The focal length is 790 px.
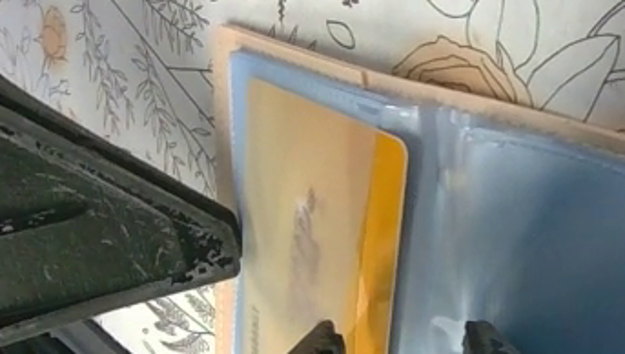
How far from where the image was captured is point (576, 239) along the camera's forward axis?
0.12 meters

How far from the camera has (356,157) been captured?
0.16 m

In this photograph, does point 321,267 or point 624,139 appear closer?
point 624,139

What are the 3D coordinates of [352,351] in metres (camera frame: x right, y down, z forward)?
(0.009, 0.037, 0.166)

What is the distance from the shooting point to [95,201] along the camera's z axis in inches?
7.08

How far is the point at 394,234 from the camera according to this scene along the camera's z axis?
15.1cm

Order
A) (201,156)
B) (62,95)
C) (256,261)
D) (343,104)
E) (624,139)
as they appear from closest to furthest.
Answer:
(624,139)
(343,104)
(256,261)
(201,156)
(62,95)

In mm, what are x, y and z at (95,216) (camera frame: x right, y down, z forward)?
(-47, 9, 180)

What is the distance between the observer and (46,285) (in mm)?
181

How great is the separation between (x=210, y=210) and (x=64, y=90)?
0.11m

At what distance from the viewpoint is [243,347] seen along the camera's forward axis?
0.686 ft

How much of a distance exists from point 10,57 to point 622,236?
256 mm

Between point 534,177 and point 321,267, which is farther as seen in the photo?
point 321,267

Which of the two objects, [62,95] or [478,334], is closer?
[478,334]

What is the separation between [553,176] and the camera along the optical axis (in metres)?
0.12

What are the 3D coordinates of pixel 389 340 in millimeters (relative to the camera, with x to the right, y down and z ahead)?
(16, 33, 159)

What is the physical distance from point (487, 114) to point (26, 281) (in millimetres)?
109

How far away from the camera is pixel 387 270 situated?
15.5 cm

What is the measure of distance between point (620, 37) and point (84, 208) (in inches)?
4.65

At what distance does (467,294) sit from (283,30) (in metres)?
0.08

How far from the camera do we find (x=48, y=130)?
177mm

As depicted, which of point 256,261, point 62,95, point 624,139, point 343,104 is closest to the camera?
point 624,139

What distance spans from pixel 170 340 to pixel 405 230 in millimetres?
128
